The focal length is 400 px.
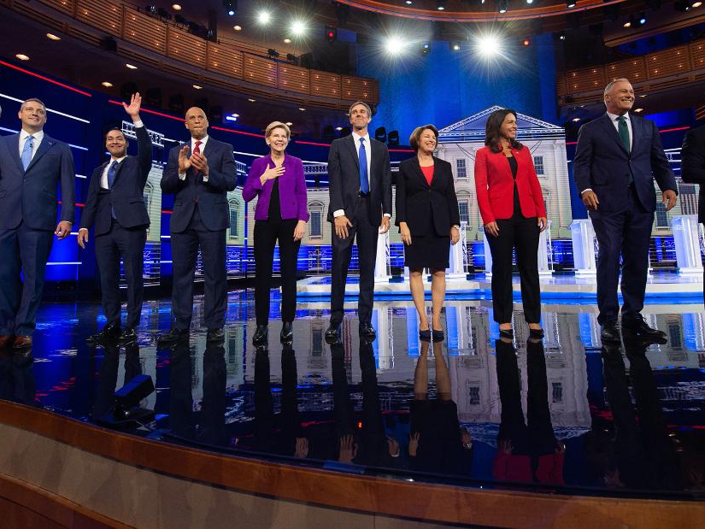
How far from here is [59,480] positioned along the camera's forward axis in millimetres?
1228

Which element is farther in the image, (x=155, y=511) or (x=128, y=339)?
(x=128, y=339)

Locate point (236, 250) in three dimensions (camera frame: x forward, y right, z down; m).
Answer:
(11.34, -3.26, -0.38)

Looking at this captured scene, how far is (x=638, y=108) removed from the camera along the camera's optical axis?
1216 centimetres

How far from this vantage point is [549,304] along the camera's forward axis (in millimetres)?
4708

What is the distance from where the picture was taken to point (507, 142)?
260cm

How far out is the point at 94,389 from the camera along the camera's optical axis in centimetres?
156

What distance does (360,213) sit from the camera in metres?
2.72

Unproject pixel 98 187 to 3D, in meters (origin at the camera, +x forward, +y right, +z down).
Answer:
(2.96, -1.86, -0.56)

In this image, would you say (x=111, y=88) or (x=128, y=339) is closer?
(x=128, y=339)

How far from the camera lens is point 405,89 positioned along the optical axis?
1349cm

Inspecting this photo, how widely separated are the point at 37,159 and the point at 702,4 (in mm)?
17187

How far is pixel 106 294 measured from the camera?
2.84 metres

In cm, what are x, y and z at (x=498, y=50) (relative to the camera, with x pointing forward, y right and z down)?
(1329, 481, -703)

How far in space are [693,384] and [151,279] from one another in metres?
9.37

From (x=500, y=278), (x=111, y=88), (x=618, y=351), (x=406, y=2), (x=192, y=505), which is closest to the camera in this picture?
(x=192, y=505)

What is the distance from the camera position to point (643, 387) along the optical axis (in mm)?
1460

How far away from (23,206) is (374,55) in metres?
13.3

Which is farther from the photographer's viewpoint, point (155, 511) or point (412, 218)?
point (412, 218)

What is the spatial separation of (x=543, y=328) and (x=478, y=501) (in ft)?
8.03

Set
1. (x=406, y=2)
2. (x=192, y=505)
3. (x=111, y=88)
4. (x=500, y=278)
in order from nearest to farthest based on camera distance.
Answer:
(x=192, y=505)
(x=500, y=278)
(x=111, y=88)
(x=406, y=2)

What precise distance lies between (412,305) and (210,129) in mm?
8237

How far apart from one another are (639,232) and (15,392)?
10.6 ft
